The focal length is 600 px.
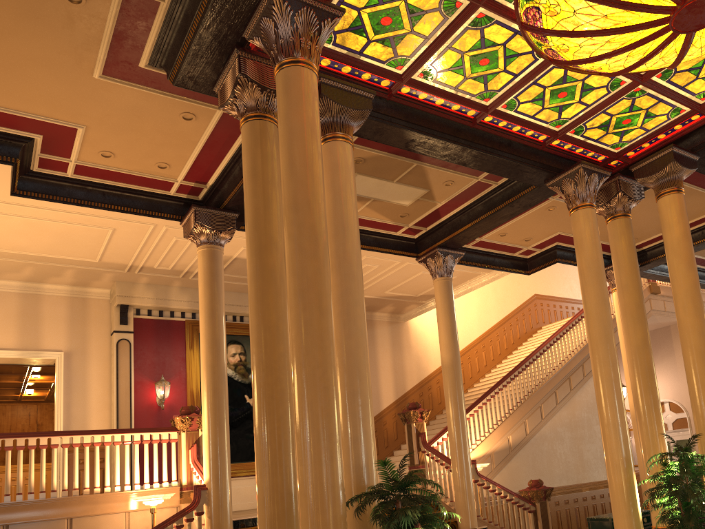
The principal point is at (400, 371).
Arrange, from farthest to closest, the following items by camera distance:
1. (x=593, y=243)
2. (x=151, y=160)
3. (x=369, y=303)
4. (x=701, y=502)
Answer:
(x=369, y=303), (x=593, y=243), (x=151, y=160), (x=701, y=502)

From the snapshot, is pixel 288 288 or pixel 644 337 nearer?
pixel 288 288

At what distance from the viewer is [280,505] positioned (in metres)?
4.98

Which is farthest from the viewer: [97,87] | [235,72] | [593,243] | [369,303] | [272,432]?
[369,303]

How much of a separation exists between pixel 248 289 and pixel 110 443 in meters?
4.46

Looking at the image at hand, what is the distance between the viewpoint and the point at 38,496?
51.2 ft

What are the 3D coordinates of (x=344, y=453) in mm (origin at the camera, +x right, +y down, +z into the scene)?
(-500, 764, 5554)

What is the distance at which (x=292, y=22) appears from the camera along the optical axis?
16.0 feet

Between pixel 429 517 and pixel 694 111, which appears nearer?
pixel 429 517

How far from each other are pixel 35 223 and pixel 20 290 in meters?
2.93

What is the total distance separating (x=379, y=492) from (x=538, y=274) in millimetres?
16730

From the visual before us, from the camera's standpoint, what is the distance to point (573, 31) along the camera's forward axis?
217 inches

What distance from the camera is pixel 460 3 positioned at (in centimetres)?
554

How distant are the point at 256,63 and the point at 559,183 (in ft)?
15.3

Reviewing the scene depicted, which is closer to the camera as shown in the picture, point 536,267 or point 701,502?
point 701,502

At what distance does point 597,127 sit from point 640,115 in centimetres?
53

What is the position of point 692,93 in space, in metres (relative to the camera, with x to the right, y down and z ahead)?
(3.54, -3.40, 7.32)

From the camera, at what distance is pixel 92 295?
1227 cm

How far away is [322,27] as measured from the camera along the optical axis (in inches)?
198

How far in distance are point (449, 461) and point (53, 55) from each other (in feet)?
26.3

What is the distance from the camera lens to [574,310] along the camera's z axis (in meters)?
21.1

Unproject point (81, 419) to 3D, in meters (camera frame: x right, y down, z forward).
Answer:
(-6.22, 0.95, 11.74)

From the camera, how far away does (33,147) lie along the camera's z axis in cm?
709
